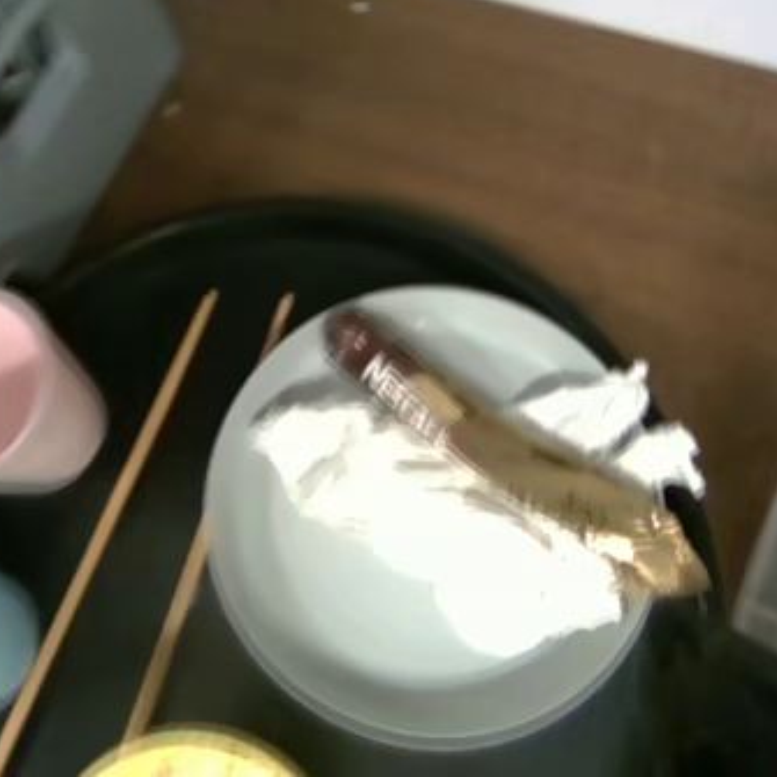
### To centre the wooden chopstick near x=189, y=346 by trimming the frame, which side should I trim, left or right?
right

### After spinning the image half a turn, is the wooden chopstick near x=189, y=346 on the left-hand side?
no

